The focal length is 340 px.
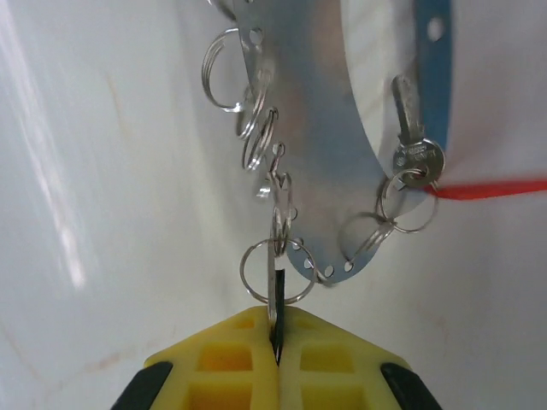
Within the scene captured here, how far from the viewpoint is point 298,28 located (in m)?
0.106

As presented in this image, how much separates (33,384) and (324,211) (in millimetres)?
129

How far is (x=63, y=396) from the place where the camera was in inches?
5.14

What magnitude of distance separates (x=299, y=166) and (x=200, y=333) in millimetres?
66

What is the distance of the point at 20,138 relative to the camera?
0.339 feet

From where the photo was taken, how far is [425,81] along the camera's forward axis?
122 mm

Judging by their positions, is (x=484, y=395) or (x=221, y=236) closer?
(x=221, y=236)

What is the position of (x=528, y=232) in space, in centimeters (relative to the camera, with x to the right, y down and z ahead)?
(11.8, 1.3, 15.2)

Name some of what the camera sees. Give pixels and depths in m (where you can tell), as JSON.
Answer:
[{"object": "thin key", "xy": [279, 291], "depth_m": 0.083}, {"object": "red tag", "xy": [491, 187], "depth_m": 0.141}, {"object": "small split ring", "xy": [275, 272]}, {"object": "keyring", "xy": [279, 203]}]

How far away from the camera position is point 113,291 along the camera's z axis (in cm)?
12.3

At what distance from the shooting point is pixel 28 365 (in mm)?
124

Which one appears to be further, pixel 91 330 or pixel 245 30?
pixel 91 330

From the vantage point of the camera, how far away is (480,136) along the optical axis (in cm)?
13.4

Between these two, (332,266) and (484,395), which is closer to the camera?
(332,266)

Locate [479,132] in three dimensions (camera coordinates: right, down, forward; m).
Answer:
(0.083, -0.029, 0.133)

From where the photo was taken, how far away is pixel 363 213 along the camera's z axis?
5.12 inches

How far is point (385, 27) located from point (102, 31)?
0.301 feet
